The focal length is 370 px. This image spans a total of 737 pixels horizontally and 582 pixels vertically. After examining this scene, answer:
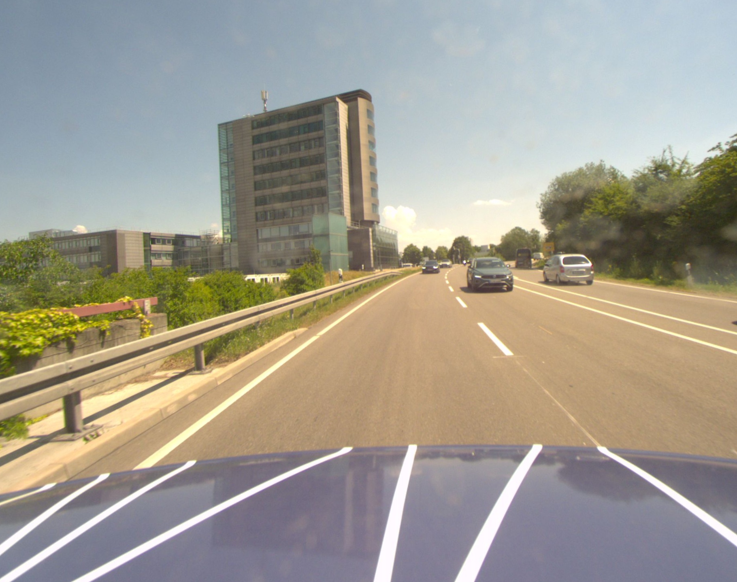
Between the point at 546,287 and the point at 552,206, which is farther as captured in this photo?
the point at 552,206

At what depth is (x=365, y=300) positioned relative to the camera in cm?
1605

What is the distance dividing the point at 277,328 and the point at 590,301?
10.0m

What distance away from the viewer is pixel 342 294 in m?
15.6

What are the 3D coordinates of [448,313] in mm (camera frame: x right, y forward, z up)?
(2494, 10877, -678)

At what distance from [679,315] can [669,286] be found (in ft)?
25.8

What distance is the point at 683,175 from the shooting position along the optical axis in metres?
21.3

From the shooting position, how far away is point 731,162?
13.6 m

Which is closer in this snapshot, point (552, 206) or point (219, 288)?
point (219, 288)

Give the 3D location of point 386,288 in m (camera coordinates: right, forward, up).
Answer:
(1.26, 21.36, 0.16)

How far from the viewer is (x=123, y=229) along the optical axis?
283ft

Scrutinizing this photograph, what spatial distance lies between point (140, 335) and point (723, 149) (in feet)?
74.4

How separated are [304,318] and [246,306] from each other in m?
19.3

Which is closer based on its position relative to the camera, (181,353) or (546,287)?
(181,353)

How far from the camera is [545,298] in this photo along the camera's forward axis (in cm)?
1320

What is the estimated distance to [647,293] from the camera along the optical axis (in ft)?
42.7

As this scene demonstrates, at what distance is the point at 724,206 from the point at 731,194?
3.57 metres

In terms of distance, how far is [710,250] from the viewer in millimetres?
17246

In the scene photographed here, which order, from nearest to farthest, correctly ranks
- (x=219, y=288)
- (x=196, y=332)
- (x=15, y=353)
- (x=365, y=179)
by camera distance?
(x=15, y=353) < (x=196, y=332) < (x=219, y=288) < (x=365, y=179)

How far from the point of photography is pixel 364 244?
7325cm

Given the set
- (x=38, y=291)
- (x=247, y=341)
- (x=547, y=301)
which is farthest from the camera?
(x=38, y=291)

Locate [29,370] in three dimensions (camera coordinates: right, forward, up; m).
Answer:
(-3.36, 4.28, -0.77)

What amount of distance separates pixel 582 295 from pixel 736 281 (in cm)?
635
